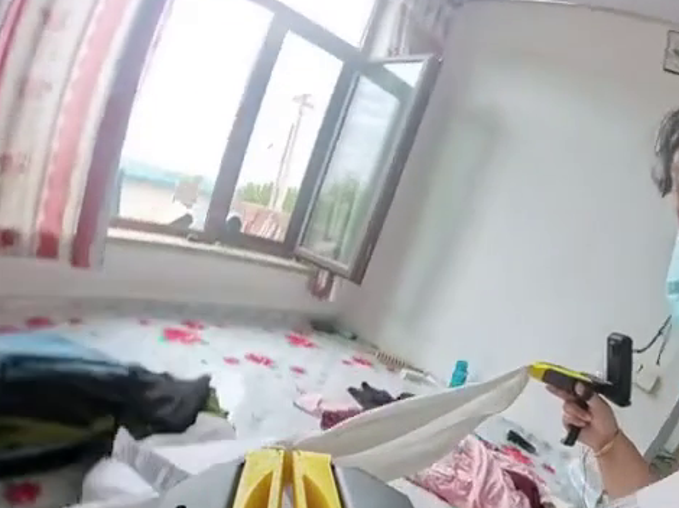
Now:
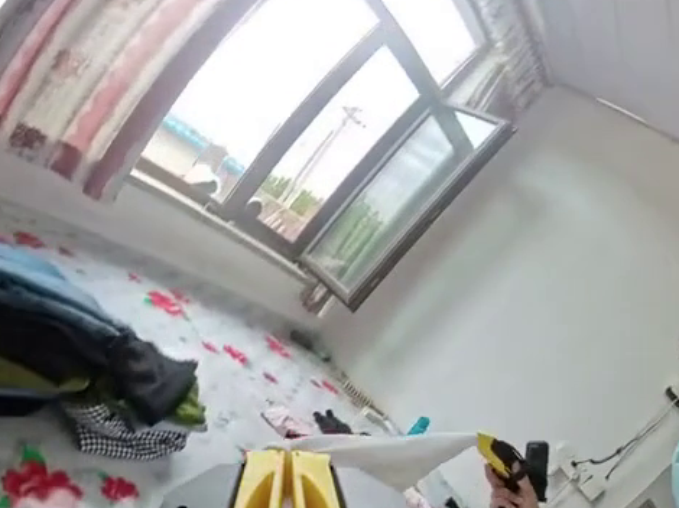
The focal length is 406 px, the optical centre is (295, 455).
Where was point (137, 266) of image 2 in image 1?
[146, 311]
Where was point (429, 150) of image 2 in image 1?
[377, 105]
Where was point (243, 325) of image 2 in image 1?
[261, 331]
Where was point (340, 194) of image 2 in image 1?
[308, 180]
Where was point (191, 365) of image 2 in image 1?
[204, 379]
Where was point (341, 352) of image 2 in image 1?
[364, 326]
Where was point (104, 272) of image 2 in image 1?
[116, 326]
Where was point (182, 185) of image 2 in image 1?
[159, 227]
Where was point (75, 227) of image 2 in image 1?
[77, 297]
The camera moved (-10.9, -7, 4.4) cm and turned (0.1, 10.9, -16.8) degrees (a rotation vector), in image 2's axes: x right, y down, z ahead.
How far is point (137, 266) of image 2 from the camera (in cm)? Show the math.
Match in image 1: (146, 311)
Lens distortion: too large to triangulate
Depth ≈ 162.1 cm
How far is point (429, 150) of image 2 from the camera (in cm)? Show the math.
Match in image 1: (377, 105)
Lens distortion: too large to triangulate
Depth ≈ 189.3 cm
